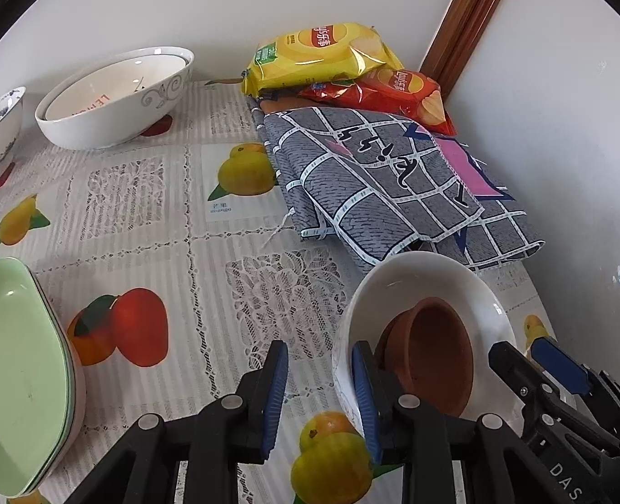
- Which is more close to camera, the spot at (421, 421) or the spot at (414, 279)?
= spot at (421, 421)
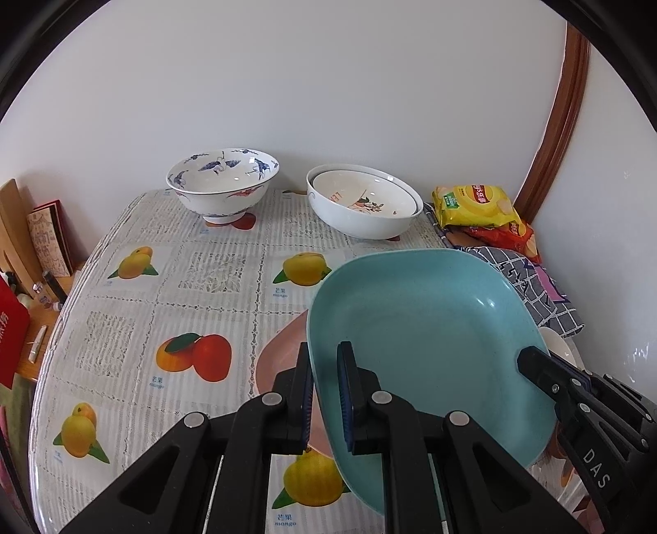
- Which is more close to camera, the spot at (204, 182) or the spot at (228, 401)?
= spot at (228, 401)
